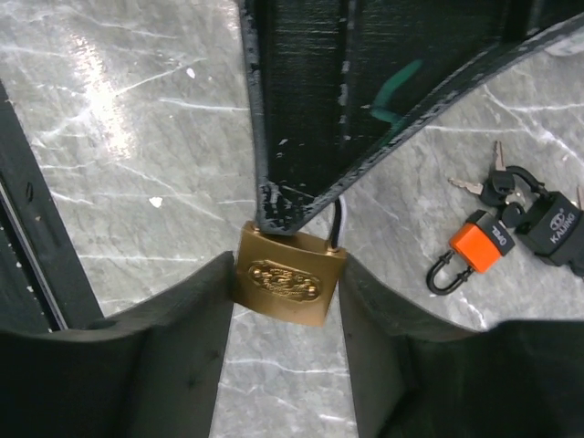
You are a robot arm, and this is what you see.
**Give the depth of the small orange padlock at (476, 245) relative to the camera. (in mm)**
Approximately 318 millimeters.

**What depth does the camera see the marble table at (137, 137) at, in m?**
Approximately 0.283 meters.

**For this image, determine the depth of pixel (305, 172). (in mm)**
Approximately 103 millimeters.

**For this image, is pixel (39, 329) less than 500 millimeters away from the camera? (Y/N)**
Y.

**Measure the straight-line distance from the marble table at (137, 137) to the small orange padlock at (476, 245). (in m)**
Approximately 0.302 meters.

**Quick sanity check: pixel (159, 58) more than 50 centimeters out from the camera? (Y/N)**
N.

